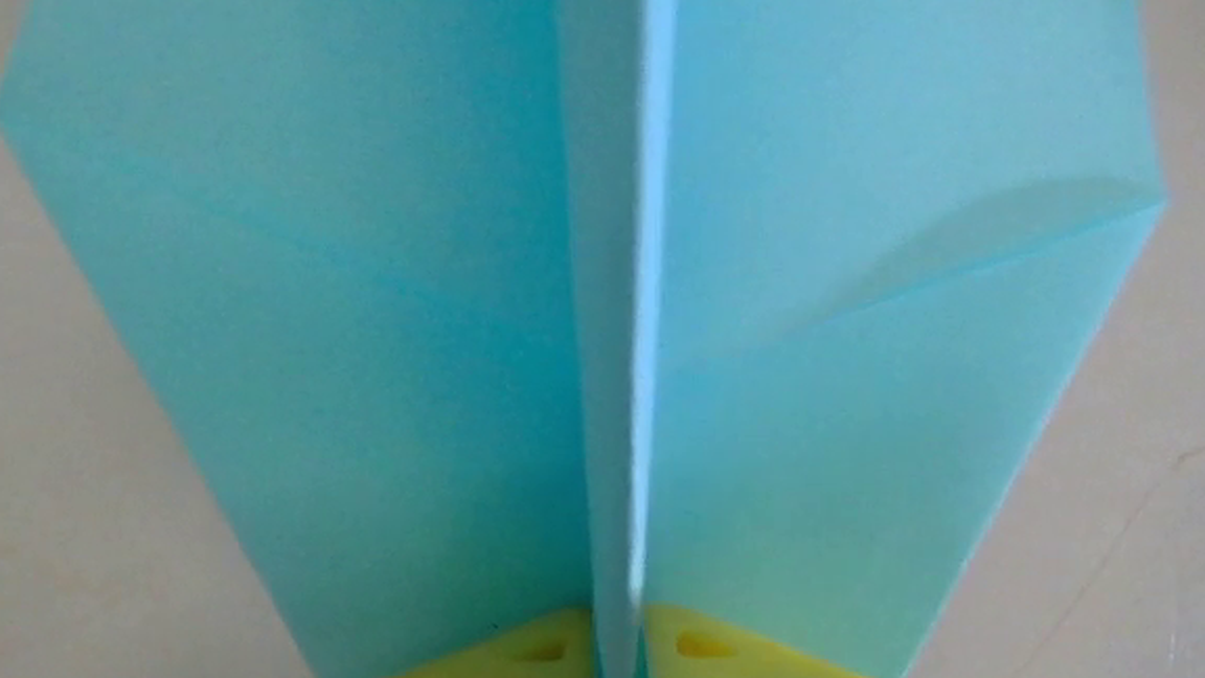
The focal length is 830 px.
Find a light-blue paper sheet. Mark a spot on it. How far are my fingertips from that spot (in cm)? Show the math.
Where the fingertips would meet: at (621, 646), depth ≈ 9.4 cm
Light-blue paper sheet: at (572, 220), depth ≈ 10.0 cm
Forward = object depth - fingertip depth = 10.0 - 9.4 = 0.6 cm
Right of the fingertips ≈ -0.6 cm
Down from the fingertips ≈ -4.9 cm
Straight-line distance = √(forward² + right² + down²) = √(0.6² + (-0.6)² + (-4.9)²) = 5.0 cm
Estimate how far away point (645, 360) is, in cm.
10.3
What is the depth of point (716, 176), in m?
0.102
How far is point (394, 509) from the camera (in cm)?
10.0
